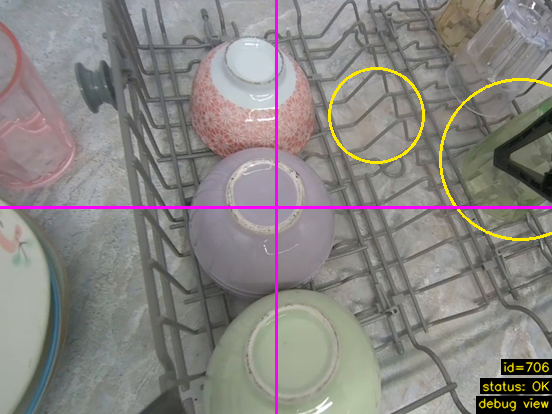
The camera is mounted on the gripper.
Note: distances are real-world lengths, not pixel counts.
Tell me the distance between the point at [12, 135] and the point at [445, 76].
399 millimeters.
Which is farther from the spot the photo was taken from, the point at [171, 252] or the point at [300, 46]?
The point at [300, 46].
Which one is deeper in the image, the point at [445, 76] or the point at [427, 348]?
The point at [445, 76].
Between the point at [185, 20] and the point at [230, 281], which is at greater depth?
The point at [185, 20].
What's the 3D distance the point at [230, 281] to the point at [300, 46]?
267 millimeters.
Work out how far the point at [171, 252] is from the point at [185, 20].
239 millimeters.
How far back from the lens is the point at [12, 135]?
235 millimeters.
